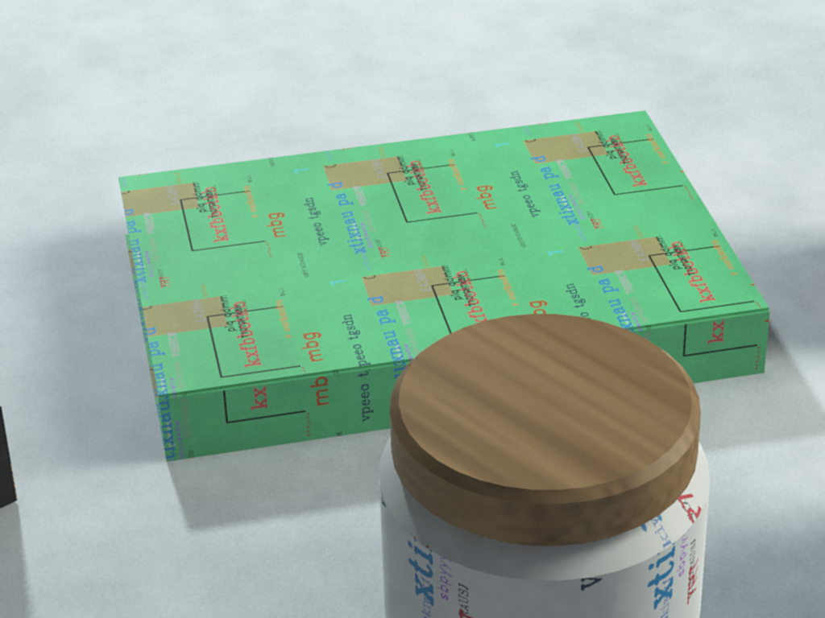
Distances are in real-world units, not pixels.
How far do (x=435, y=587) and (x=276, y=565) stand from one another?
147 mm

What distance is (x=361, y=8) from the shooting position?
0.864m

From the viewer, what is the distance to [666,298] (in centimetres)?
64.1

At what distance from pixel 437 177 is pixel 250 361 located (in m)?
0.118

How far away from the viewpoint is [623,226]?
2.217 feet

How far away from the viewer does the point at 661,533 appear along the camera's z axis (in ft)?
1.425

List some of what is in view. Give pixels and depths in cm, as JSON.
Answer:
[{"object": "jar", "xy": [543, 476], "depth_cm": 42.3}]

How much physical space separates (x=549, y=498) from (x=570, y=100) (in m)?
0.396

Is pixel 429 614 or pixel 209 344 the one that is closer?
pixel 429 614

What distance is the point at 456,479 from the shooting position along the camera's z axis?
424mm

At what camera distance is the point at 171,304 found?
0.645 meters

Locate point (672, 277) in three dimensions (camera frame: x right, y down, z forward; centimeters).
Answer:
(8.1, -1.0, 65.1)

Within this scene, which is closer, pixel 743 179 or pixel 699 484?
pixel 699 484

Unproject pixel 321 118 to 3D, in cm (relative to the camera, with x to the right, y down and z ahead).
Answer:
(-3.4, -7.2, 78.9)

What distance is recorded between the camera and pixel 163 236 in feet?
2.222

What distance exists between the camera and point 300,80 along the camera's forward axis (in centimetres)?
81.4

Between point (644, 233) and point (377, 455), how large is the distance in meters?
0.121

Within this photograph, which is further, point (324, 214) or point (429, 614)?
point (324, 214)
